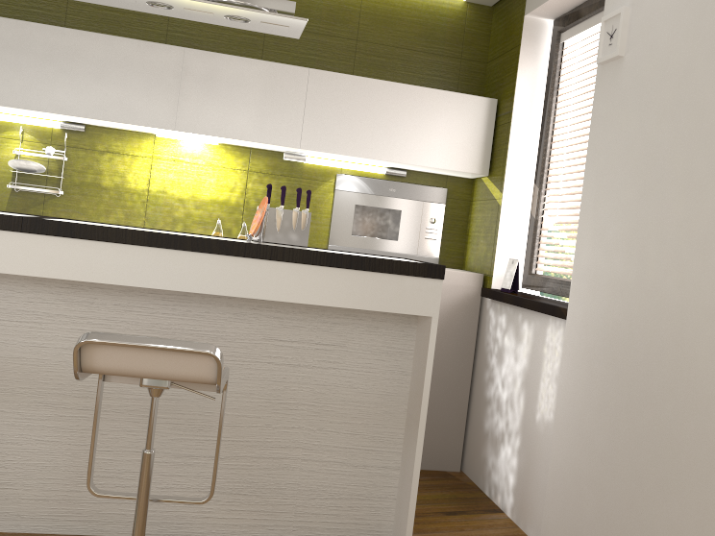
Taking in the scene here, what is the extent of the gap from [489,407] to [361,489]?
1.19 meters

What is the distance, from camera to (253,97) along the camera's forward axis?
447cm

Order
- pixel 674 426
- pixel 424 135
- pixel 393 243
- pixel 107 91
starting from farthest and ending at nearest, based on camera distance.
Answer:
pixel 393 243 → pixel 424 135 → pixel 107 91 → pixel 674 426

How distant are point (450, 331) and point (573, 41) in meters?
9.36

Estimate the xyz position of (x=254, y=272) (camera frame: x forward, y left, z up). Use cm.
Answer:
(305, 36, -1)

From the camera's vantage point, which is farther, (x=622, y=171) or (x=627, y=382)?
(x=622, y=171)

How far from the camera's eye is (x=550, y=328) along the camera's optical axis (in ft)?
12.1

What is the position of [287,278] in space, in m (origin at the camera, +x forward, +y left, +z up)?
(3.07, 0.25, -0.04)

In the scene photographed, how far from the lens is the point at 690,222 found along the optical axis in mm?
2474

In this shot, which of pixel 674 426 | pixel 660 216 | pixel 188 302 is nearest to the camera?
pixel 674 426

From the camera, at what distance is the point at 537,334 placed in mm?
3822

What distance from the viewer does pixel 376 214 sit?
16.2 ft

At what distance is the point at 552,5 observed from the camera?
166 inches

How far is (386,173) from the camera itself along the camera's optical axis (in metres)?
4.92

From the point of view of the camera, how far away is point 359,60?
16.0ft

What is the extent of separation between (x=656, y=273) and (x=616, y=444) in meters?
0.59

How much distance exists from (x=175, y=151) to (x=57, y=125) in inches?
24.2

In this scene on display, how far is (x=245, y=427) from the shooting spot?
3277 millimetres

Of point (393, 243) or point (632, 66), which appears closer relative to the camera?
point (632, 66)

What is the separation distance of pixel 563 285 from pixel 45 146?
2.81 metres

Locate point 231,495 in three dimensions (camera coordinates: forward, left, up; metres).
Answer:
(3.28, 0.48, -0.86)

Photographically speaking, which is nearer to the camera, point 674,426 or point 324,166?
point 674,426

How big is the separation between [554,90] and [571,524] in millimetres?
2319
